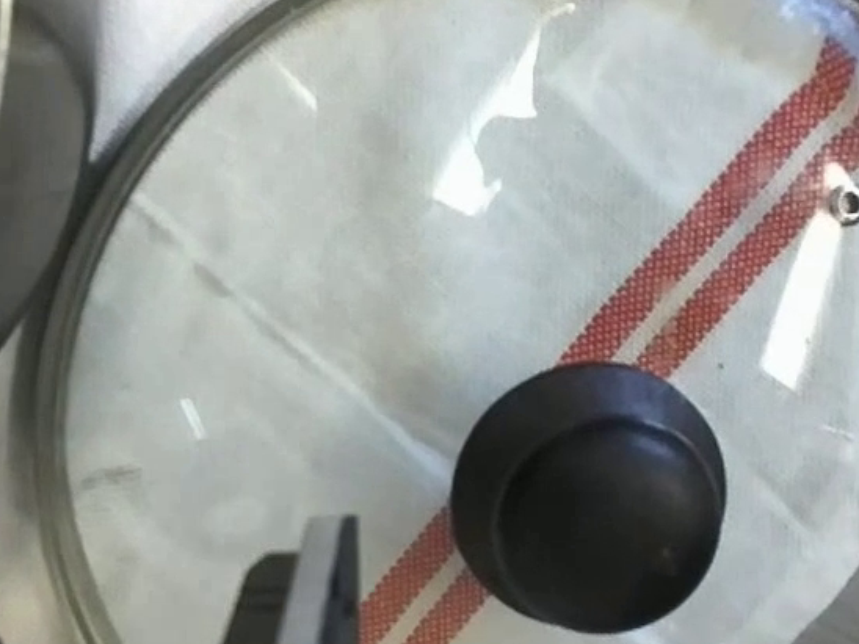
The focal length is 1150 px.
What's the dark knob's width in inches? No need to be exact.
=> 2 inches.
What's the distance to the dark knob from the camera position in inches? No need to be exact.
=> 9 inches.
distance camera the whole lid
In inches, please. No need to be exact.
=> 10 inches.
